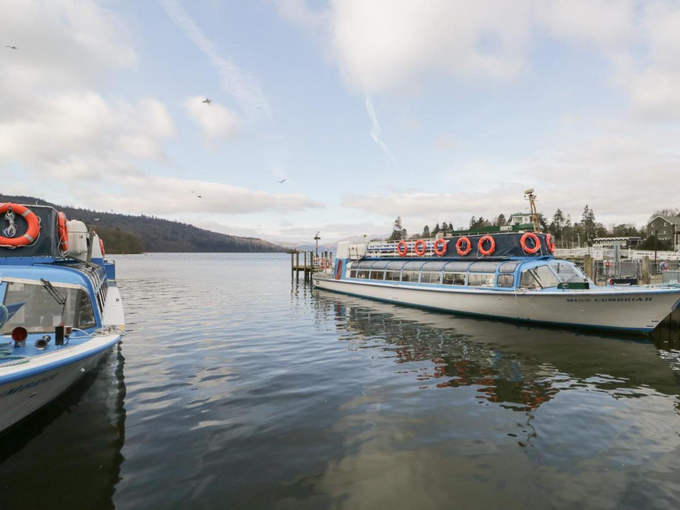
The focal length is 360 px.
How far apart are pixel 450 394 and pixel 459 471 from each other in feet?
11.7

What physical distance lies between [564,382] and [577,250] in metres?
52.2

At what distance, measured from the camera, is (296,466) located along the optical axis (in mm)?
6184

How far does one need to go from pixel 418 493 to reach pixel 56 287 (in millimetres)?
8980

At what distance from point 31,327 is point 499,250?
68.3 ft

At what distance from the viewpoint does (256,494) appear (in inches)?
214

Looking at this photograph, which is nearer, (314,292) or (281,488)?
(281,488)

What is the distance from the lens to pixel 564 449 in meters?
6.75

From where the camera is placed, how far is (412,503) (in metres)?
5.30

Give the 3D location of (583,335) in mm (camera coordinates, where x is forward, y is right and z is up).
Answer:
(16203, 11074, -3666)

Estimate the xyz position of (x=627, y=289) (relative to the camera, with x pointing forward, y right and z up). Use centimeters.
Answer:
(1617, 1300, -155)

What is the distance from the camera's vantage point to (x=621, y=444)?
6.96 metres

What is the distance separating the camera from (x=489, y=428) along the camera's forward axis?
7582mm

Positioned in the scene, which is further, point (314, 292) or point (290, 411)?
point (314, 292)

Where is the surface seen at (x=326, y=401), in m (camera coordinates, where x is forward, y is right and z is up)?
(9.01, -0.35, -3.70)

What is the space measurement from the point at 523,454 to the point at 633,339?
13220 millimetres

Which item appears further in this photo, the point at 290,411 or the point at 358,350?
the point at 358,350

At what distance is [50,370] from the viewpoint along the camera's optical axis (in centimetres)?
627

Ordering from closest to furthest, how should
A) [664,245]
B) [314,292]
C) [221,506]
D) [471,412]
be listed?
[221,506] < [471,412] < [314,292] < [664,245]

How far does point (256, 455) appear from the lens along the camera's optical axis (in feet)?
21.3

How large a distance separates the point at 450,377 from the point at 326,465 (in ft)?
19.4

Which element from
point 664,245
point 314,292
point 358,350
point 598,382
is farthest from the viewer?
point 664,245

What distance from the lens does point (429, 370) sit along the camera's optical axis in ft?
37.9
